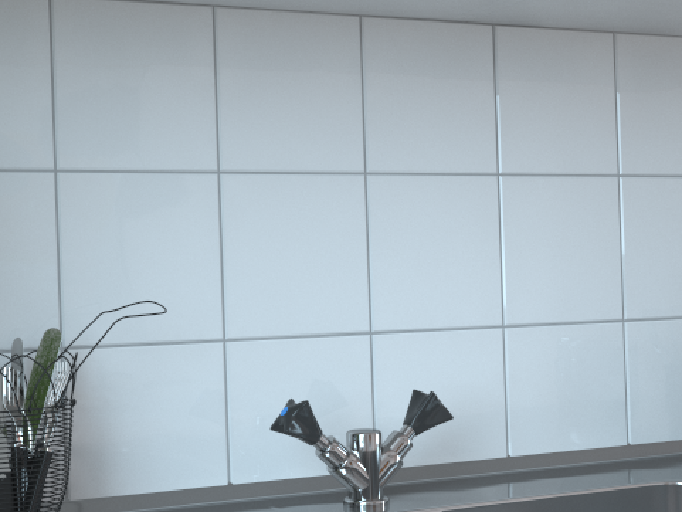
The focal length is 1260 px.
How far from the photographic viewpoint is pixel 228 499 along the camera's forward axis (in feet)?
4.48

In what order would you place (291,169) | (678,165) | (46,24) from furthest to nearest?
(678,165), (291,169), (46,24)

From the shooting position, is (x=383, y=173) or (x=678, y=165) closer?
(x=383, y=173)

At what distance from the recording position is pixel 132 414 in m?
1.33

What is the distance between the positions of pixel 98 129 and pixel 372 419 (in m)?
0.46

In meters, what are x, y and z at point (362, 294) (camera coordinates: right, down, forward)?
(0.02, 0.04, 1.47)

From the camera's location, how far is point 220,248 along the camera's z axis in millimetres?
1390

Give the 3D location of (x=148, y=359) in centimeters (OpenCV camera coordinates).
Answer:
(-21, 11, 134)

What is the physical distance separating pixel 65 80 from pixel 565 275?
0.68m

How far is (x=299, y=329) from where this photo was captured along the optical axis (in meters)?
1.43

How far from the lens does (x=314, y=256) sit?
1443mm

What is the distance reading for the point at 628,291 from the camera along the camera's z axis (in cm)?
166

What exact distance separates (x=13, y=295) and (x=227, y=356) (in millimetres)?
251

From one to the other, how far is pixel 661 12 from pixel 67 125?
0.73 m

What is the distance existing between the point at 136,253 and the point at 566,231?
574mm

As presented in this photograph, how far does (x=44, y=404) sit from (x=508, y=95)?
712mm

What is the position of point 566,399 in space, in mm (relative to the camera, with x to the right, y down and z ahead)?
(282, 180, 1607)

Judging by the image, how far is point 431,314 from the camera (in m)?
1.52

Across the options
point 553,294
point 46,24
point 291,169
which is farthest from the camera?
point 553,294

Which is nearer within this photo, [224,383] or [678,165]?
[224,383]

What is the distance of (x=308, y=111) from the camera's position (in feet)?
4.75

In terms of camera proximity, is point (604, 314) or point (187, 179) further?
point (604, 314)

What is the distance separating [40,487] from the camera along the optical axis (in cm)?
114
